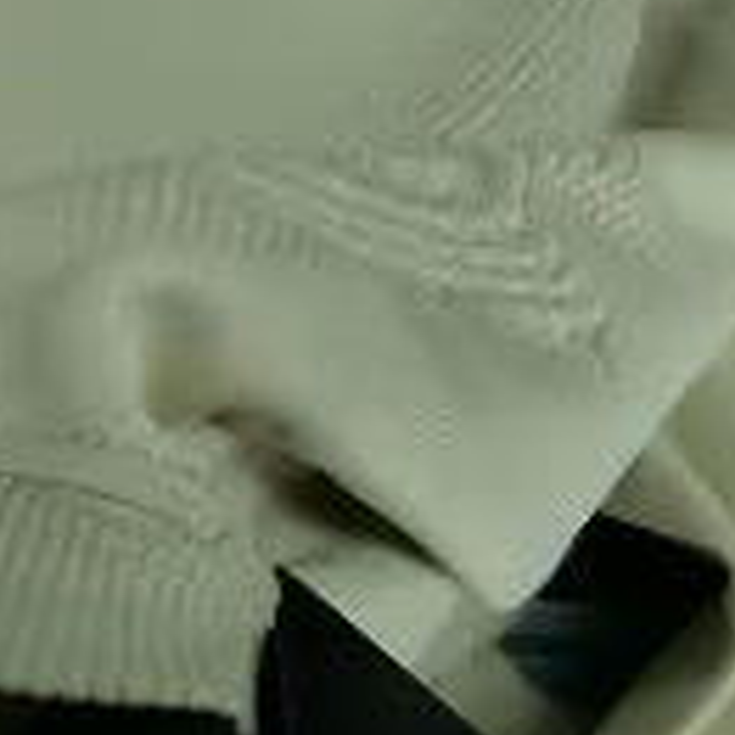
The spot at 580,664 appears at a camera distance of 46.7 centimetres.
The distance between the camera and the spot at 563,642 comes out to 46.3 centimetres.
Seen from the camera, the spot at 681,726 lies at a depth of 38.9 centimetres.
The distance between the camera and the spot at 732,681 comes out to 39.0 centimetres.
